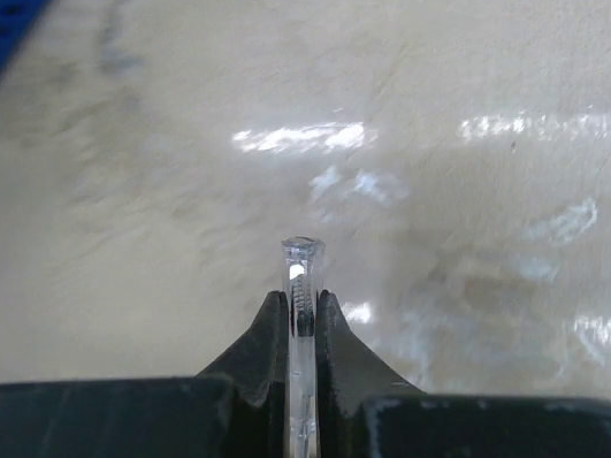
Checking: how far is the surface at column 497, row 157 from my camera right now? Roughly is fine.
Roughly 19cm
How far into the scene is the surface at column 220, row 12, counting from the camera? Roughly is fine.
Roughly 22cm
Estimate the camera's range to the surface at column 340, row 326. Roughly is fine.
Roughly 11cm
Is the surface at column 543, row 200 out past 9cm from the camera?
Yes
